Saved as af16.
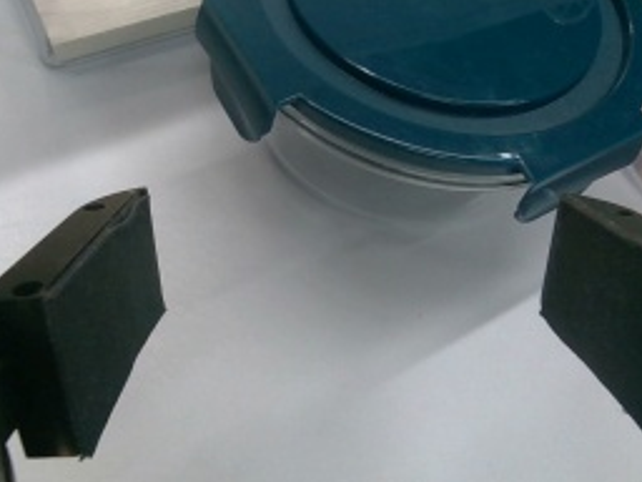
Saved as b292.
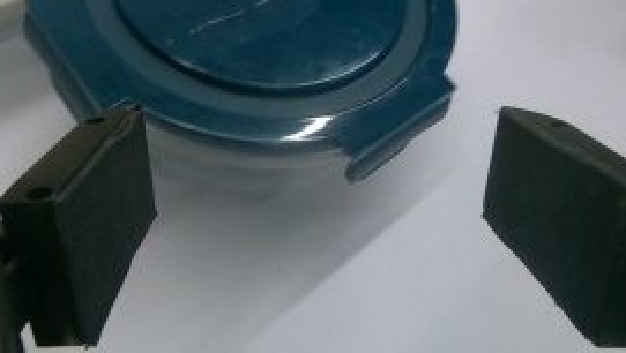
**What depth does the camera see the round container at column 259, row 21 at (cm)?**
16.6

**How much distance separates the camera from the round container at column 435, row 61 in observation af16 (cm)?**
16.5

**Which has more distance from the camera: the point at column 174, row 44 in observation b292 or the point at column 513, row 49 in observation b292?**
point at column 513, row 49 in observation b292

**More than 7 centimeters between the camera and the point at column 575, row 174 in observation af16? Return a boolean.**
true

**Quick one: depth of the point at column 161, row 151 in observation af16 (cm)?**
21.7

